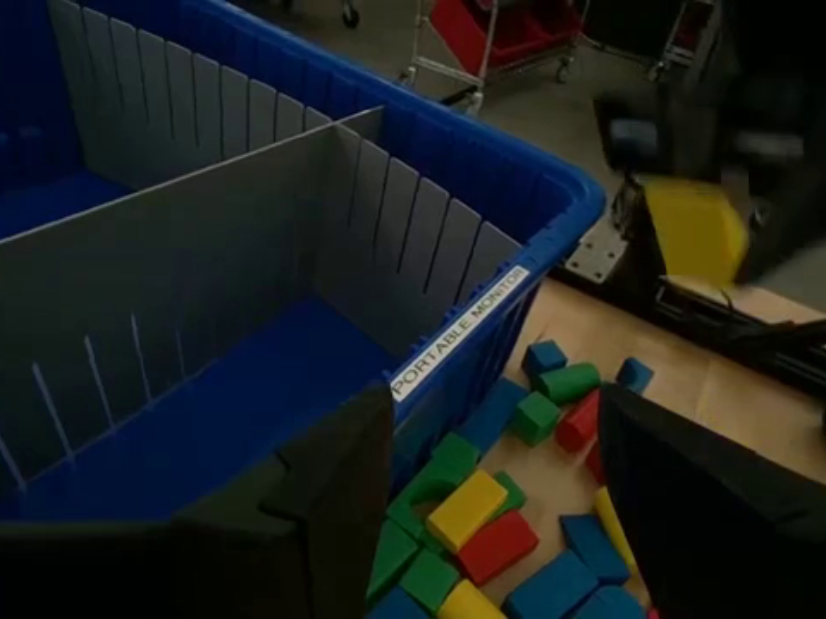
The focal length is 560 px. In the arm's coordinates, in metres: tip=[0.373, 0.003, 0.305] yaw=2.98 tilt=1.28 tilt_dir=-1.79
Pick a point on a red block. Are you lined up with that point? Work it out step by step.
Red block: at (505, 540)
Where the gripper would land if it went straight down: below the image
Error right in the image ≈ 0.086 m
Error up in the image ≈ 0.145 m
Image right, in the arm's axes = (cos(yaw), sin(yaw)) = (cos(2.98), sin(2.98)) = (-0.987, 0.161)
Image up, in the arm's axes = (-sin(yaw), cos(yaw)) = (-0.161, -0.987)
Move = error right × image right + error up × image up = 0.086 × (-0.987, 0.161) + 0.145 × (-0.161, -0.987) = (-0.108, -0.129) m
New position = tip + move = (0.373, 0.003) + (-0.108, -0.129) = (0.265, -0.126) m
Distance to move = √((-0.108)² + (-0.129)²) = 0.168 m
Lined up (within 0.02 m)? 0.168 ≥ 0.02, so no
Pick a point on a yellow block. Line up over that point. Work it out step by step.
Yellow block: at (477, 497)
Where the gripper would land if it went straight down: below the image
Error right in the image ≈ 0.063 m
Error up in the image ≈ 0.168 m
Image right, in the arm's axes = (cos(yaw), sin(yaw)) = (cos(2.98), sin(2.98)) = (-0.987, 0.161)
Image up, in the arm's axes = (-sin(yaw), cos(yaw)) = (-0.161, -0.987)
Move = error right × image right + error up × image up = 0.063 × (-0.987, 0.161) + 0.168 × (-0.161, -0.987) = (-0.089, -0.156) m
New position = tip + move = (0.373, 0.003) + (-0.089, -0.156) = (0.284, -0.153) m
Distance to move = √((-0.089)² + (-0.156)²) = 0.180 m
Lined up already (within 0.02 m)? 0.180 ≥ 0.02, so no
